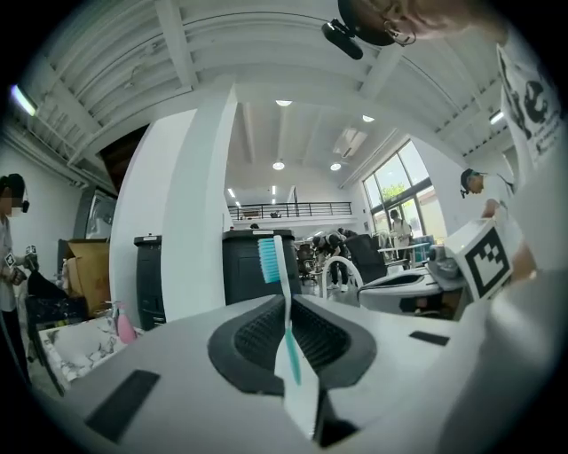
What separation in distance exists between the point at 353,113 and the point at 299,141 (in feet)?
8.402

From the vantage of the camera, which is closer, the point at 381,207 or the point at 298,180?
the point at 381,207

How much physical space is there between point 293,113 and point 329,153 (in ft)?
9.024

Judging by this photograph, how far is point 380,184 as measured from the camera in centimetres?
538.2

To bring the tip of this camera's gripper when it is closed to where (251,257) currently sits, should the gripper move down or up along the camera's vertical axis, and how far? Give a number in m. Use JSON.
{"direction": "down", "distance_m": 0.145}

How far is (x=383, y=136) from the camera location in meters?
3.930

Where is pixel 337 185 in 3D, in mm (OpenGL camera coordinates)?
(3057, 2397, -7474)

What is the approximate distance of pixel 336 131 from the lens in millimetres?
4732

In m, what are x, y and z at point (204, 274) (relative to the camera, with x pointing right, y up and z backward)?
(-0.324, -0.193, -0.467)

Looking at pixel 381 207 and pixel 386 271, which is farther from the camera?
pixel 381 207

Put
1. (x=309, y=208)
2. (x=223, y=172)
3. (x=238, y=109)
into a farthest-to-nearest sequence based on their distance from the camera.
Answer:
(x=309, y=208) → (x=238, y=109) → (x=223, y=172)

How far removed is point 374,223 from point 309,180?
4099mm

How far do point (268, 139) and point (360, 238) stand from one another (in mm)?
5884

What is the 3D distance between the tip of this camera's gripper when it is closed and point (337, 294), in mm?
2817

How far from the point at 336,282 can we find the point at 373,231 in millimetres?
4475

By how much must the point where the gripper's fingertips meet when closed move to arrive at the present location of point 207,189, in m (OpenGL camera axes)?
(-0.365, 0.220, -0.433)

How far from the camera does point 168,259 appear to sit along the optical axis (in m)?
0.443

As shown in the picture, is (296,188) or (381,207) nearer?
(381,207)

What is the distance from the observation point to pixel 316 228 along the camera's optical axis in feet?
22.456

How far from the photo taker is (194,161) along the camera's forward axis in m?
0.563

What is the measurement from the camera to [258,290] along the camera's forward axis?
0.770m

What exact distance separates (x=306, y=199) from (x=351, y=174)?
275.4 centimetres

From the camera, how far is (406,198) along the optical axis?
4083 mm

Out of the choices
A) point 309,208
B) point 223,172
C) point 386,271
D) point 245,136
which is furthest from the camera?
point 309,208

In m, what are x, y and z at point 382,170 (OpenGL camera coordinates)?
(4.418, 2.559, -5.141)

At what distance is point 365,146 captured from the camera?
500.0 centimetres

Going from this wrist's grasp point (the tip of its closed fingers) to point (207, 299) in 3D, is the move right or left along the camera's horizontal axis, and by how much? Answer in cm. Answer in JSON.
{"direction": "left", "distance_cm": 32.4}
